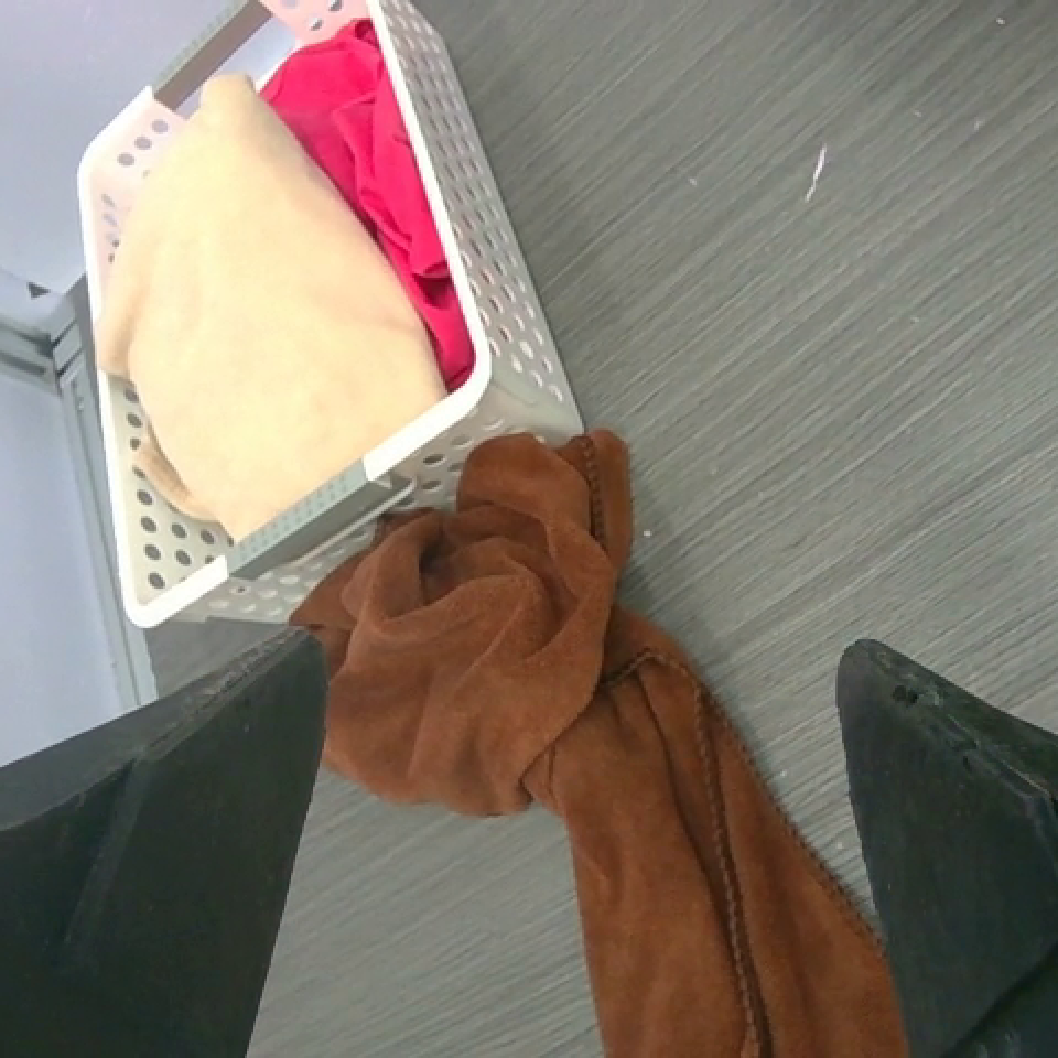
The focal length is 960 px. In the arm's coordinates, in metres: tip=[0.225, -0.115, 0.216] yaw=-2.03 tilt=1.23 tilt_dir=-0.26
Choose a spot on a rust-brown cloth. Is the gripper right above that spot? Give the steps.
Rust-brown cloth: at (514, 693)
Going straight down, the gripper lands at: (889, 746)
Gap right in the picture ~ -0.107 m
Gap up in the picture ~ 0.018 m
Picture right, in the arm's axes = (cos(yaw), sin(yaw)) = (cos(-2.03), sin(-2.03)) = (-0.443, -0.896)
Picture up, in the arm's axes = (-sin(yaw), cos(yaw)) = (0.896, -0.443)
Move = gap right * picture right + gap up * picture up = -0.107 * (-0.443, -0.896) + 0.018 * (0.896, -0.443) = (0.064, 0.088) m
New position = tip + move = (0.225, -0.115) + (0.064, 0.088) = (0.289, -0.027) m
Length of the move = sqrt(0.064**2 + 0.088**2) = 0.109 m
Lined up (within 0.02 m)? 0.109 >= 0.02, so no
